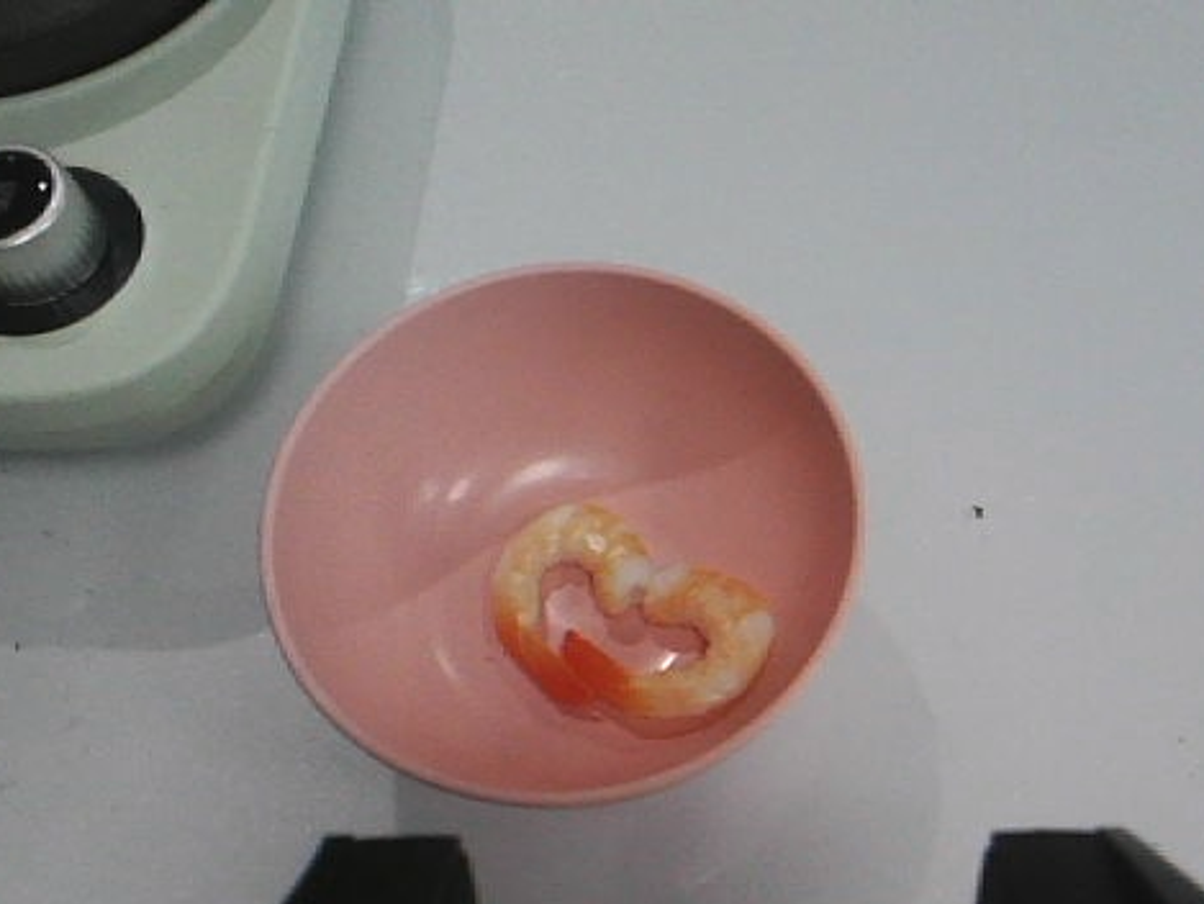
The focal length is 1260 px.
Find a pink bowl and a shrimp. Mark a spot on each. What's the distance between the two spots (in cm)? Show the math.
Pink bowl: at (527, 391), depth ≈ 32.5 cm
Shrimp: at (589, 538), depth ≈ 32.9 cm
Gap in the image plane ≈ 4.1 cm
Depth gap = 32.9 − 32.5 = 0.4 cm
Distance = √(gap in the image plane² + depth gap²) = √(4.1² + 0.4²) = 4.1 cm
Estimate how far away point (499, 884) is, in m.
0.31
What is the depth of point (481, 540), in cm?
33.2
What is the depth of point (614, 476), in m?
0.34
